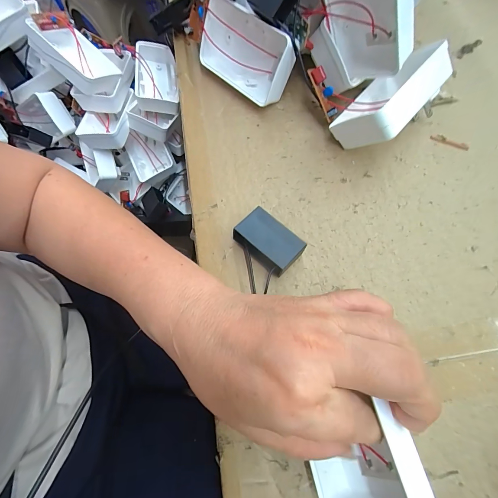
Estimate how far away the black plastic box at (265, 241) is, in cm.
21.2
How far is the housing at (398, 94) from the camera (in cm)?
22.4
